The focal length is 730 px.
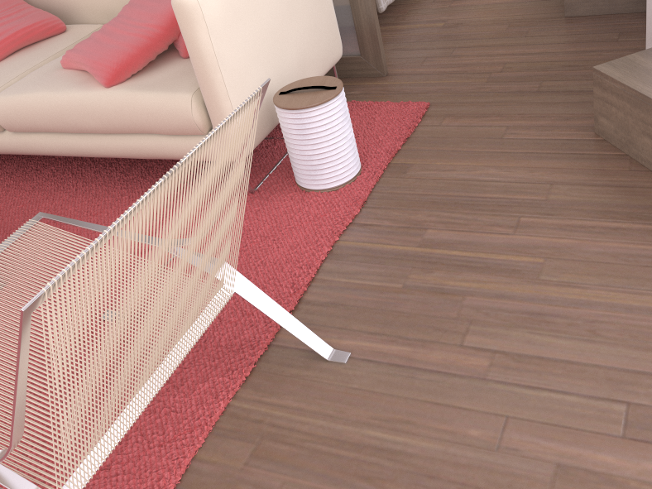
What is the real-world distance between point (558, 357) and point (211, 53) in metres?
1.35

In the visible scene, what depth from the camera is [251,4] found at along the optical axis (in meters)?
2.41

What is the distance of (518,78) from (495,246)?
44.2 inches

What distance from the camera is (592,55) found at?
2939 mm

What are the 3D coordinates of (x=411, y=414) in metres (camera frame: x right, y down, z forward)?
(0.19, 0.38, 1.65)

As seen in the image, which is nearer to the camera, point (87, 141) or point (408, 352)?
point (408, 352)

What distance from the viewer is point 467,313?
6.15ft

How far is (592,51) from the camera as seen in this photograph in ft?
9.75

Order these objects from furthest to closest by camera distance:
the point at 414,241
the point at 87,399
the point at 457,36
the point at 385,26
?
the point at 385,26 → the point at 457,36 → the point at 414,241 → the point at 87,399

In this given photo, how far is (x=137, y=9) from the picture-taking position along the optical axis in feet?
8.91

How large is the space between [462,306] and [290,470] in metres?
0.62

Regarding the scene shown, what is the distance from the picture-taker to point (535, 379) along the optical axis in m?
1.65

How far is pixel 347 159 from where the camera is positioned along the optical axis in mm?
2478

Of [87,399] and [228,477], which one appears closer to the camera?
[87,399]

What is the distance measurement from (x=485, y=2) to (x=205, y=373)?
105 inches

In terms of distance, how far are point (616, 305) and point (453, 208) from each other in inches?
25.1

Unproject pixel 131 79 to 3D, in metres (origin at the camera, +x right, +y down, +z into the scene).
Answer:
(-0.68, -0.58, 2.57)

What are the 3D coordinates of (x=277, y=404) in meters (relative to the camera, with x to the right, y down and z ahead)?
(-0.12, 0.38, 1.77)

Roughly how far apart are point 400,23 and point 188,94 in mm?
1724

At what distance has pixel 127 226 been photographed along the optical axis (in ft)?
3.71

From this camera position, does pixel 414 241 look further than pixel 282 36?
No

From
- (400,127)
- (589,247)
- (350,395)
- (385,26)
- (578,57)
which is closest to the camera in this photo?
(350,395)

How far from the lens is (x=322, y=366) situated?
1.84 meters
